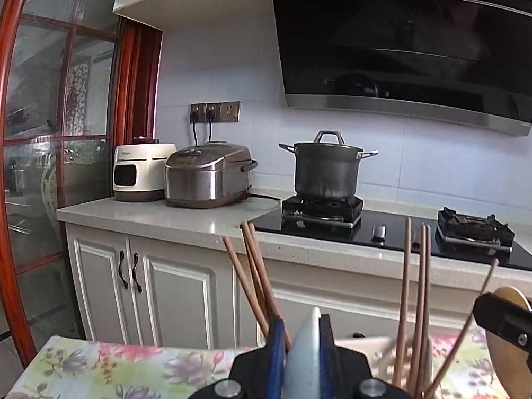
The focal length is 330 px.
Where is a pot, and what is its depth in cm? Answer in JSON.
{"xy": [327, 168], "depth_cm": 89.1}
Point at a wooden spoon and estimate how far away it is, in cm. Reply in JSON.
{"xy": [515, 377], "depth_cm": 13.1}
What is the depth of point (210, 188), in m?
1.031
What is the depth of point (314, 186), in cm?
91.4
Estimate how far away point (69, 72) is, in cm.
99.1
